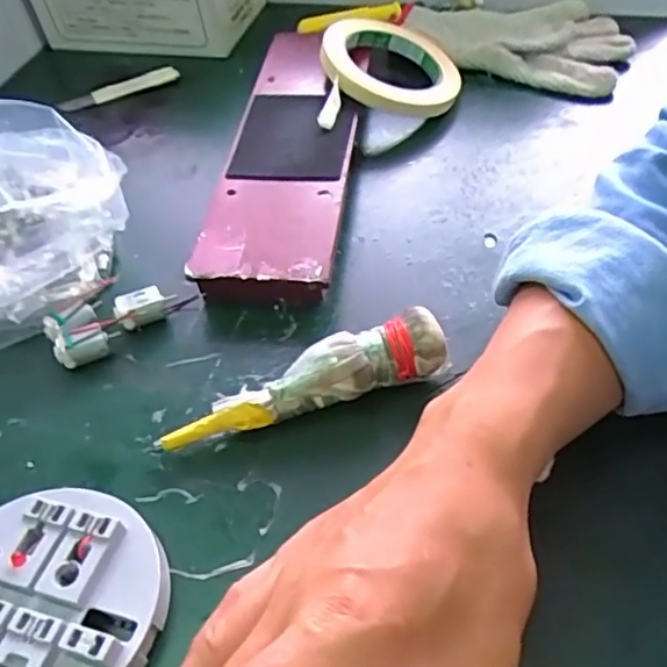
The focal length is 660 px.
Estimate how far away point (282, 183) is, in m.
0.450
